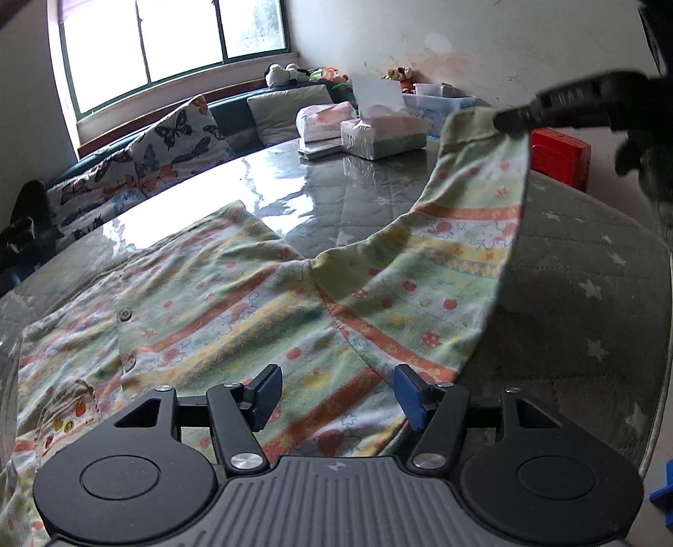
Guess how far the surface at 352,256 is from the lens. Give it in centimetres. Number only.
24.3
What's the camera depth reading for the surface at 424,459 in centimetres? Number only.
6.2
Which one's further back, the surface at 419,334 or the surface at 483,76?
surface at 483,76
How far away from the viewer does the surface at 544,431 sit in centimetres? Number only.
6.3
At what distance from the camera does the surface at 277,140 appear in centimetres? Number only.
175.6
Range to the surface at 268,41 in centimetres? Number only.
217.1
